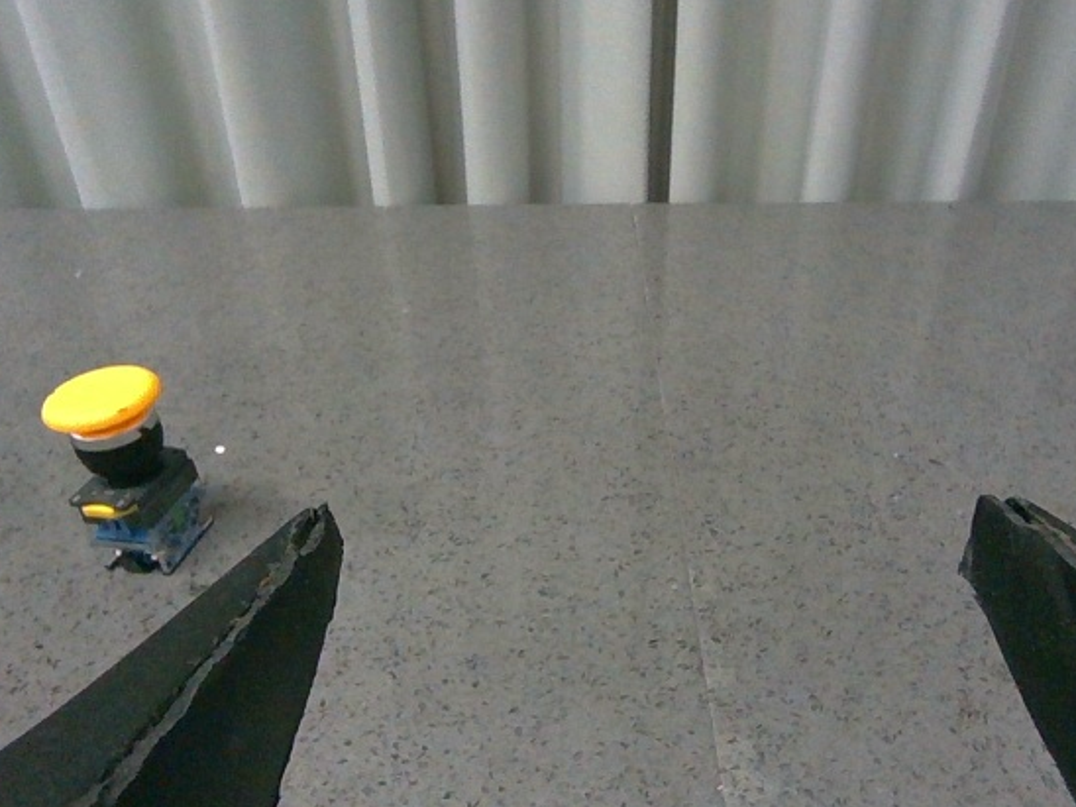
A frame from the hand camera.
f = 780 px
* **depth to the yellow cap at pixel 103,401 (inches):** 11
